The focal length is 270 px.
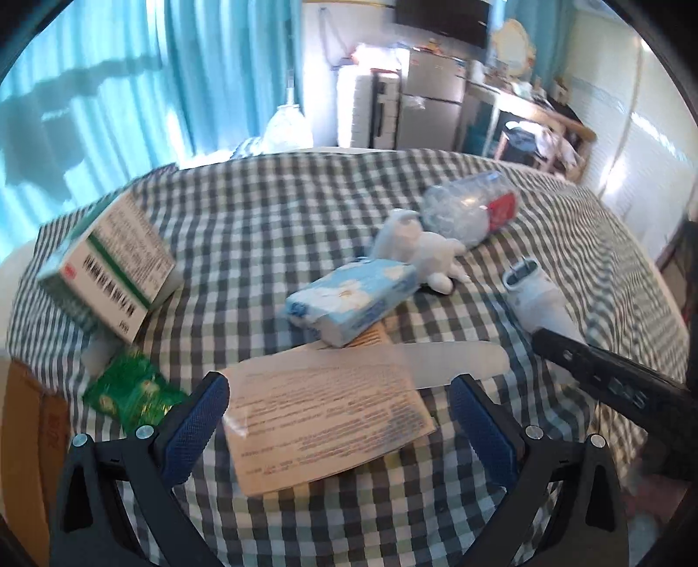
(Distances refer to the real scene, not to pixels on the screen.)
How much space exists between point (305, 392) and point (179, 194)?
0.825 ft

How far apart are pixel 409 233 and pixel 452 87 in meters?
1.590

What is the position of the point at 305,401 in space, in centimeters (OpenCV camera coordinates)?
(-1.7, 5.0, 12.3)

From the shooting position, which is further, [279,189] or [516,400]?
[279,189]

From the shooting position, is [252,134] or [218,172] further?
[252,134]

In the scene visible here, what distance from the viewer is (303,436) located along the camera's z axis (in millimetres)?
112

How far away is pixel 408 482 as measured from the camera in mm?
123

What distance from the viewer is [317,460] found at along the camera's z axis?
10.5 centimetres

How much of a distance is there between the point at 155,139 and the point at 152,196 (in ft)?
5.052

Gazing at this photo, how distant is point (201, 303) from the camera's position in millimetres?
186

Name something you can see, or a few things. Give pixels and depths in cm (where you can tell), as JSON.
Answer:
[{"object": "green packet", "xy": [130, 393], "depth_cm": 12.7}, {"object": "green-white carton", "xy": [109, 266], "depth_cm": 11.9}, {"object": "blue tissue pack", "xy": [354, 300], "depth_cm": 14.1}, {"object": "cardboard box", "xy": [25, 457]}, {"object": "white flat strip", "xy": [454, 361], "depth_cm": 13.4}, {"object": "white plush toy", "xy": [422, 253], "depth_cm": 17.9}]

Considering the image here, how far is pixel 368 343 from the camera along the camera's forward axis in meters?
0.142

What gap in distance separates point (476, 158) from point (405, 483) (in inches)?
13.71

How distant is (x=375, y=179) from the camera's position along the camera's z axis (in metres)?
0.264

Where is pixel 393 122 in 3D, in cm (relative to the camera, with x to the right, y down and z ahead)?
(30.1, -98.0, 124.9)

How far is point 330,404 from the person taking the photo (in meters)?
0.122

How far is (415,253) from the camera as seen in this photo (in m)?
0.179

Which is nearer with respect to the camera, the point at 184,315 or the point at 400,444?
the point at 400,444
